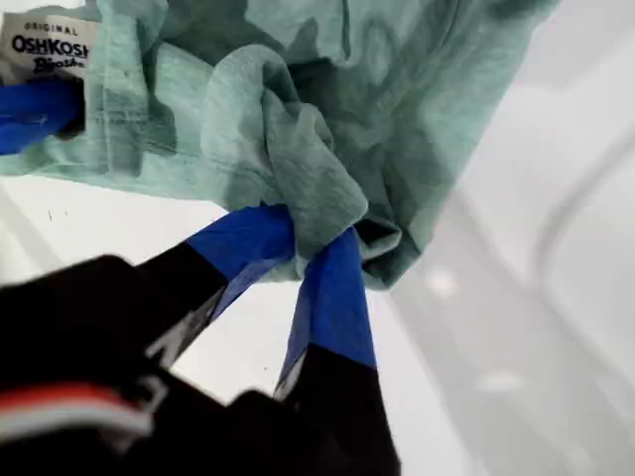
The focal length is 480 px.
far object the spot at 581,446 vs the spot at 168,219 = spot at 168,219
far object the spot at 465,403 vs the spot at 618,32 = spot at 465,403
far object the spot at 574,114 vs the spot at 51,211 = spot at 51,211
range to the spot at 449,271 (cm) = 20.6
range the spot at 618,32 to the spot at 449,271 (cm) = 10.2
